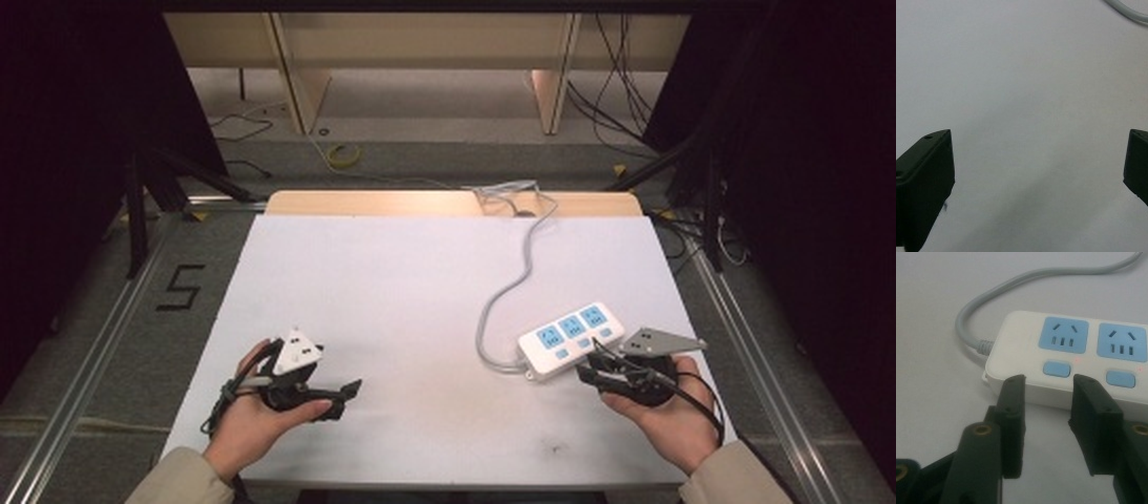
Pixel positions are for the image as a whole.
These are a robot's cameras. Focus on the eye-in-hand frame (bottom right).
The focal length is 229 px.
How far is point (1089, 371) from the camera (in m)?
0.152
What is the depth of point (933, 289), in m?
0.259
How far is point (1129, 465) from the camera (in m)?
0.065
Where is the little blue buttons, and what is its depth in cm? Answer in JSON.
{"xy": [1057, 367], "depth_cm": 15.4}
